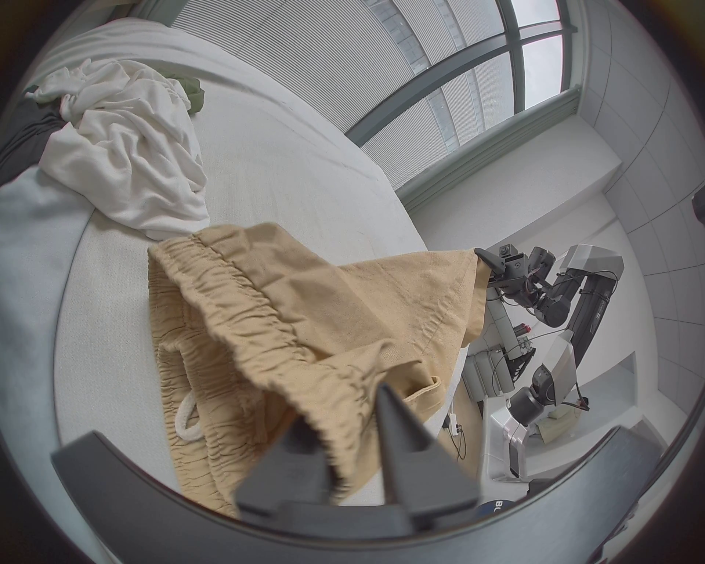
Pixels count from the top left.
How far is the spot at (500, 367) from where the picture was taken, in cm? 175.9cm
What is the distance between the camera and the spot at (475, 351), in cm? 220.9cm
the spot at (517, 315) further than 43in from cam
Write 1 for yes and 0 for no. 1
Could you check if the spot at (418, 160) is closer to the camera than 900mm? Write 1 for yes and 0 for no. 0
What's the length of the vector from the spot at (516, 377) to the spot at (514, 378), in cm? 2.8cm
